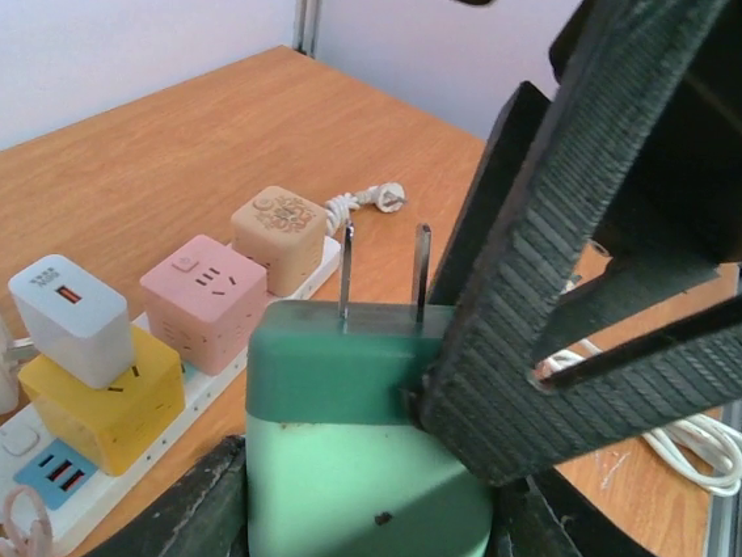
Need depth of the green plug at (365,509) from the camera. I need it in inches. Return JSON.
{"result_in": 3.1}
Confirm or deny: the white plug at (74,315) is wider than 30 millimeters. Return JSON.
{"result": true}
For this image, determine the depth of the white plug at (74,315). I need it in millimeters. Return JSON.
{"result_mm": 232}
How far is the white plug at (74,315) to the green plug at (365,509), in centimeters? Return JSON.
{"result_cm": 20.4}
